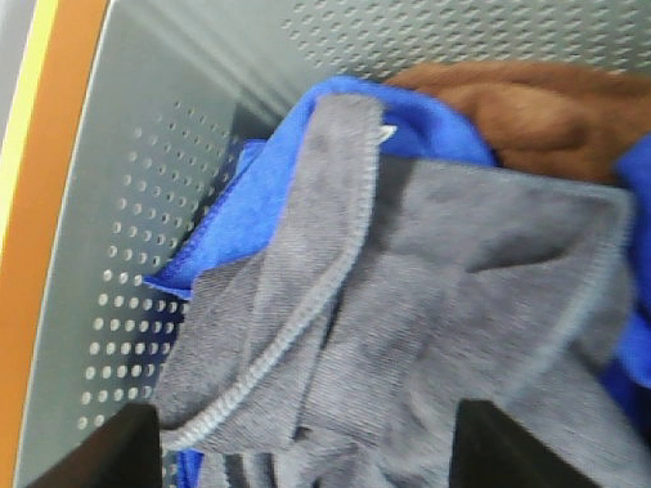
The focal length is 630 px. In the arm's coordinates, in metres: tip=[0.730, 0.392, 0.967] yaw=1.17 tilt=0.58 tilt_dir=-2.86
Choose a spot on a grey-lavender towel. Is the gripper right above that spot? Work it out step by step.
Grey-lavender towel: at (409, 361)
Spot straight below the gripper: (411, 397)
Offset right in the image ≈ -0.004 m
Offset up in the image ≈ 0.011 m
Image right, in the arm's axes = (cos(yaw), sin(yaw)) = (cos(1.17), sin(1.17)) = (0.390, 0.921)
Image up, in the arm's axes = (-sin(yaw), cos(yaw)) = (-0.921, 0.390)
Move = offset right × image right + offset up × image up = -0.004 × (0.390, 0.921) + 0.011 × (-0.921, 0.390) = (-0.012, 0.001) m
New position = tip + move = (0.730, 0.392) + (-0.012, 0.001) = (0.718, 0.393) m
Distance to move = √((-0.012)² + 0.001²) = 0.012 m
Lined up (within 0.02 m)? 0.012 < 0.02, so yes
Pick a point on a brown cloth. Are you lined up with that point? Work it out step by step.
Brown cloth: at (539, 111)
Spot straight below the gripper: (411, 397)
Offset right in the image ≈ 0.039 m
Offset up in the image ≈ 0.123 m
Image right, in the arm's axes = (cos(yaw), sin(yaw)) = (cos(1.17), sin(1.17)) = (0.390, 0.921)
Image up, in the arm's axes = (-sin(yaw), cos(yaw)) = (-0.921, 0.390)
Move = offset right × image right + offset up × image up = 0.039 × (0.390, 0.921) + 0.123 × (-0.921, 0.390) = (-0.098, 0.084) m
New position = tip + move = (0.730, 0.392) + (-0.098, 0.084) = (0.632, 0.476) m
Distance to move = √((-0.098)² + 0.084²) = 0.129 m
Lined up (within 0.02 m)? 0.129 ≥ 0.02, so no
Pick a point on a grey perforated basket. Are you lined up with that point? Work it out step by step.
Grey perforated basket: at (140, 256)
Spot straight below the gripper: (411, 397)
Offset right in the image ≈ -0.124 m
Offset up in the image ≈ 0.053 m
Image right, in the arm's axes = (cos(yaw), sin(yaw)) = (cos(1.17), sin(1.17)) = (0.390, 0.921)
Image up, in the arm's axes = (-sin(yaw), cos(yaw)) = (-0.921, 0.390)
Move = offset right × image right + offset up × image up = -0.124 × (0.390, 0.921) + 0.053 × (-0.921, 0.390) = (-0.097, -0.094) m
New position = tip + move = (0.730, 0.392) + (-0.097, -0.094) = (0.633, 0.298) m
Distance to move = √((-0.097)² + (-0.094)²) = 0.135 m
Lined up (within 0.02 m)? 0.135 ≥ 0.02, so no
